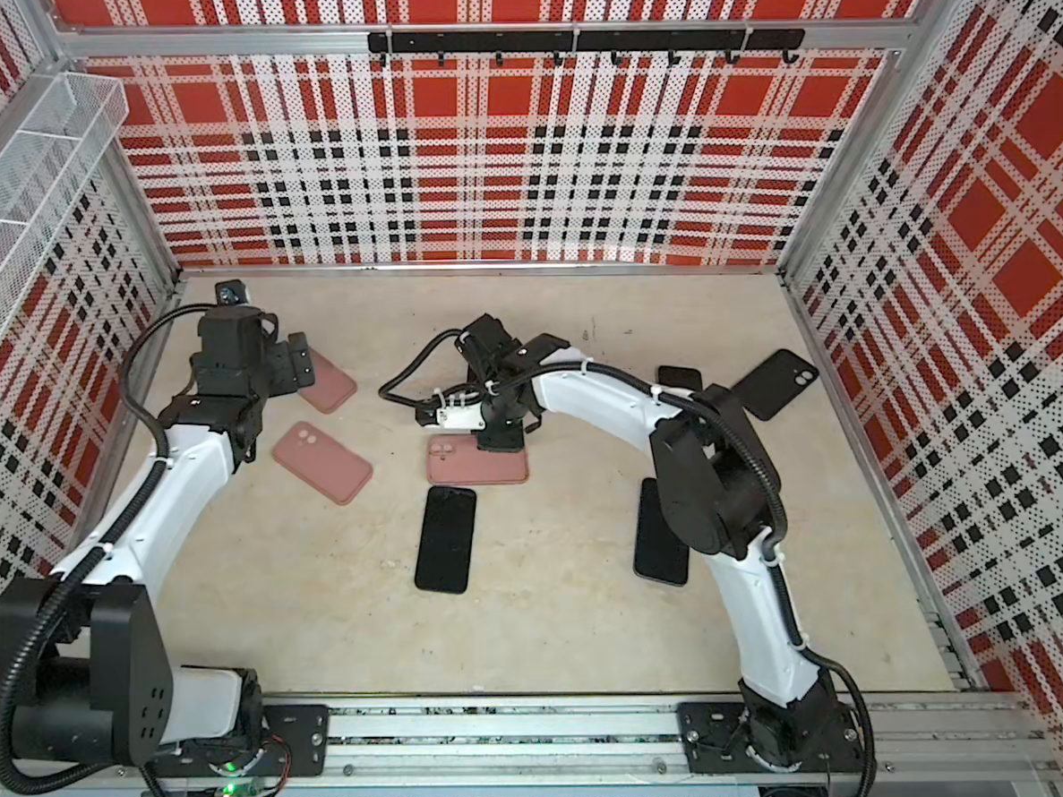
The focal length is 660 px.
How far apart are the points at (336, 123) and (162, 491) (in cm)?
70.2
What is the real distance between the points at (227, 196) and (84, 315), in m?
0.310
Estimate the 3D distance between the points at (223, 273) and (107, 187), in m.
0.268
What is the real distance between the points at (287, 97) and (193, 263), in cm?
42.9
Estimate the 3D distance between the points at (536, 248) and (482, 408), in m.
0.485
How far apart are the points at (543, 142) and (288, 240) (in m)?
0.505
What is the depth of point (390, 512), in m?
0.933
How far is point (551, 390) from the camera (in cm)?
70.6
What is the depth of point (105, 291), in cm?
107.0
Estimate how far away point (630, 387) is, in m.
0.635
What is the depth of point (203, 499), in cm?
56.2
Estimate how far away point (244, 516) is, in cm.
94.0
